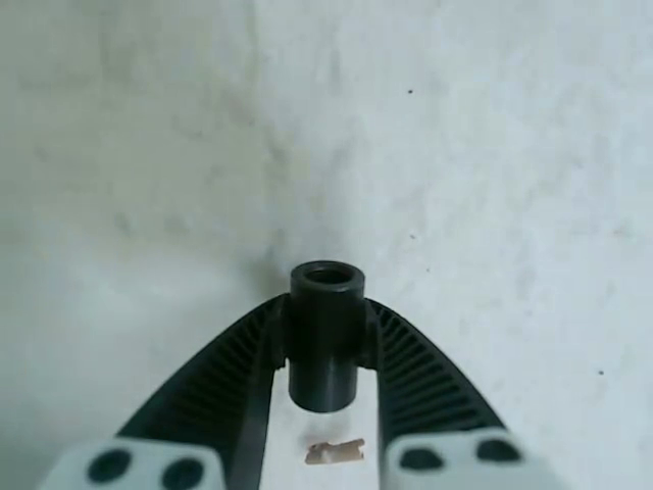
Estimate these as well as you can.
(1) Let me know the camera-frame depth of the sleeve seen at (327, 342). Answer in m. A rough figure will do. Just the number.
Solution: 0.12
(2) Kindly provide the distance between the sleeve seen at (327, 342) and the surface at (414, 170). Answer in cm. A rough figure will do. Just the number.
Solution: 5
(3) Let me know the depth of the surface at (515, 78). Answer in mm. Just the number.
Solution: 125
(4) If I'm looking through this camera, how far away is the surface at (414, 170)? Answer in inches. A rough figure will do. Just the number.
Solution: 5
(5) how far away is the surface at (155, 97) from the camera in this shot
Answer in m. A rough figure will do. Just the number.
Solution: 0.12
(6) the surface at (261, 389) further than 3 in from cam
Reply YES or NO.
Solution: YES.
